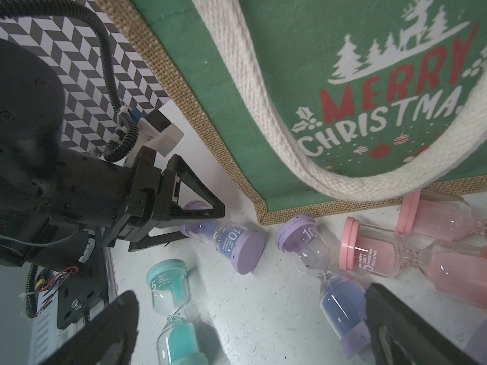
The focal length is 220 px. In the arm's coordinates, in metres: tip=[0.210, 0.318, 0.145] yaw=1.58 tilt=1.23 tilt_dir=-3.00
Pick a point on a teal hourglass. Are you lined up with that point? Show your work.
Teal hourglass: at (174, 310)
Where the gripper would land if it went straight down: (296, 347)
Gap right in the picture ≈ -0.118 m
Gap up in the picture ≈ 0.030 m
Picture right, in the arm's axes = (cos(yaw), sin(yaw)) = (cos(1.58), sin(1.58)) = (-0.009, 1.000)
Picture up, in the arm's axes = (-sin(yaw), cos(yaw)) = (-1.000, -0.009)
Move = gap right · picture right + gap up · picture up = -0.118 · (-0.009, 1.000) + 0.030 · (-1.000, -0.009) = (-0.029, -0.118) m
New position = tip + move = (0.210, 0.318) + (-0.029, -0.118) = (0.181, 0.200) m
Length of the move = √((-0.029)² + (-0.118)²) = 0.122 m
Lined up (within 0.02 m)? 0.122 ≥ 0.02, so no
